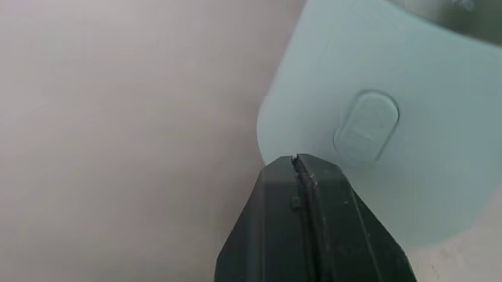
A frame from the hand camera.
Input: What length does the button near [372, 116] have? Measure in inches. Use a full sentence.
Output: Physically, the button near [372, 116] is about 0.7 in in length.
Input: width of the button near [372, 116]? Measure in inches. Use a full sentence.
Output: The button near [372, 116] is roughly 0.4 in across.
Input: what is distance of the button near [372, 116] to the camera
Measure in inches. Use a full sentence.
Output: From the look of it, the button near [372, 116] is 3.5 in from the camera.
